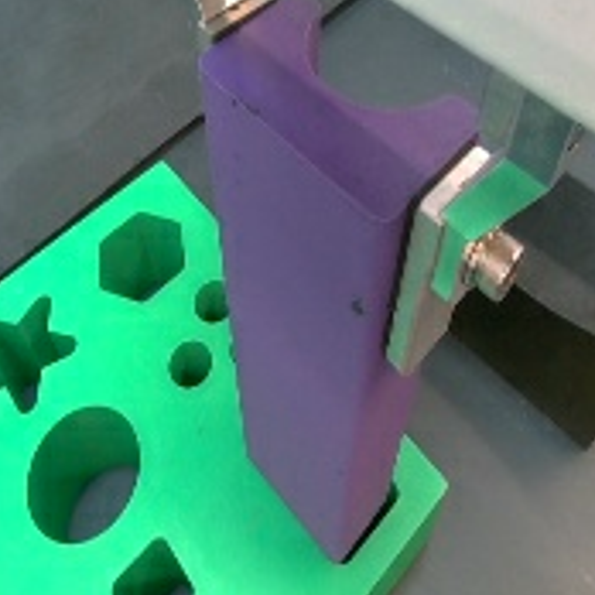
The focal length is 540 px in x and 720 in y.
The distance between the lens and the green board located at (32,459) is 0.246 meters.
Relative to the camera, the point at (145,470) sits at a depth of 0.242 meters.
Between the point at (336,18) and the point at (275,412), the one closer to the camera is the point at (275,412).
The point at (545,66) lies at roughly 0.068 meters from the camera.
The photo places the point at (312,83) at a depth of 0.128 meters.
